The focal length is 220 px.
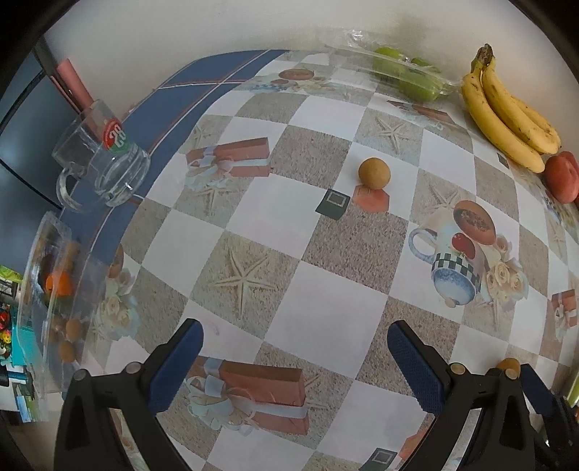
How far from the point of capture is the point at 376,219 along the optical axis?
0.16m

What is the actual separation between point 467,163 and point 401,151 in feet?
0.26

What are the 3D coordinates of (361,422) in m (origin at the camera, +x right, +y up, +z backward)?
(0.046, -0.111, -0.112)

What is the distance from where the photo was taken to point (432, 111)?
0.19 m

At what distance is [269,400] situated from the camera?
0.12 m

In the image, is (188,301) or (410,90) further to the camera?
(410,90)

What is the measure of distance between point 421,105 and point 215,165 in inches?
10.12

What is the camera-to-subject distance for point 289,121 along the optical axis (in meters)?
0.20

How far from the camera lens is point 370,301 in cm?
13.9

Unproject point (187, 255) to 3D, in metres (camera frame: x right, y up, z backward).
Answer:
(-0.085, 0.000, -0.165)

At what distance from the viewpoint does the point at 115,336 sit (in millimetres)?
148

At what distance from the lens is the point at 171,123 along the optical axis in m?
0.24

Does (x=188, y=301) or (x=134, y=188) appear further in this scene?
(x=134, y=188)

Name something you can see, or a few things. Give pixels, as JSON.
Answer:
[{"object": "clear plastic container", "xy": [54, 297]}, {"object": "clear glass mug", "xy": [100, 163]}]

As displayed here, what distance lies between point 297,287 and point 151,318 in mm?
123

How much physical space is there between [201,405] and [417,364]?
145 mm

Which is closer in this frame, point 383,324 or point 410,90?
point 383,324

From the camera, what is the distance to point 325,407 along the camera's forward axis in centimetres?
11.9
